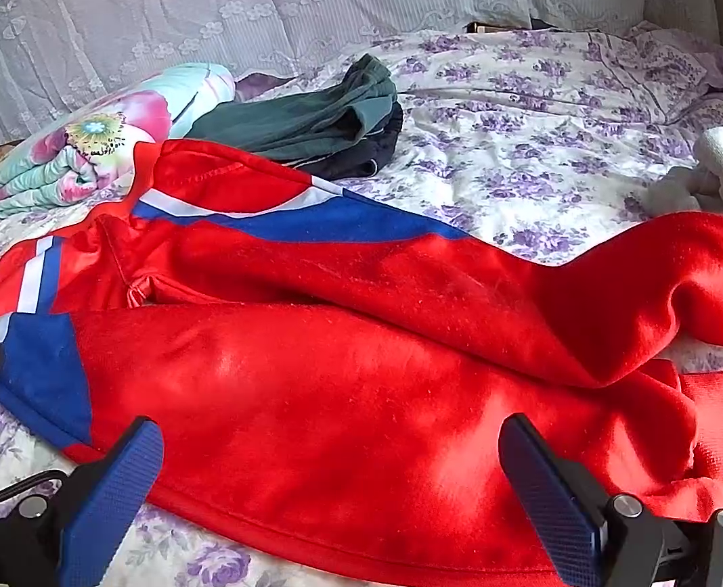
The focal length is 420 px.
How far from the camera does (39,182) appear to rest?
47.6 cm

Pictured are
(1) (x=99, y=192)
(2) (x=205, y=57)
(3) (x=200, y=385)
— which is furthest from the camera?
(2) (x=205, y=57)

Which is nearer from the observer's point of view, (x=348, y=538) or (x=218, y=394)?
(x=348, y=538)

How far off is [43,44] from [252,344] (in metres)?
1.079

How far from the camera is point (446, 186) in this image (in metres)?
0.346

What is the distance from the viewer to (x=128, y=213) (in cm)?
37.6

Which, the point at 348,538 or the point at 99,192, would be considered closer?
the point at 348,538

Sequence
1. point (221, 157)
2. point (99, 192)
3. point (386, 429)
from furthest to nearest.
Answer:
point (99, 192) → point (221, 157) → point (386, 429)

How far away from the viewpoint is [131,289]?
237 millimetres

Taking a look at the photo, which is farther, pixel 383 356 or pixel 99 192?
pixel 99 192

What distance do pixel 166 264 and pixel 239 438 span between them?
0.170m

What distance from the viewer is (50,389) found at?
174mm

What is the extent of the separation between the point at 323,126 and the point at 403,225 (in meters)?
0.153

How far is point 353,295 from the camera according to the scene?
0.653 feet

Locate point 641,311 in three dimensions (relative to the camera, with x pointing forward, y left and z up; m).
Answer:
(0.131, -0.105, -0.006)

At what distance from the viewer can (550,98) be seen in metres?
0.512

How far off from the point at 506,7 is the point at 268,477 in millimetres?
763

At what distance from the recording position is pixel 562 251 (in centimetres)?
24.7

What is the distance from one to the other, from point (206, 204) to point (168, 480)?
29.2 cm

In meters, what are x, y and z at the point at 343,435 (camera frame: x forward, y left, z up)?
(0.153, 0.006, -0.054)

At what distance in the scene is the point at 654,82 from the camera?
481 millimetres

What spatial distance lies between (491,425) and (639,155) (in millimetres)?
415

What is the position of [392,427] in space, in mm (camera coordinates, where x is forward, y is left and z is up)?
(154, -12, -51)
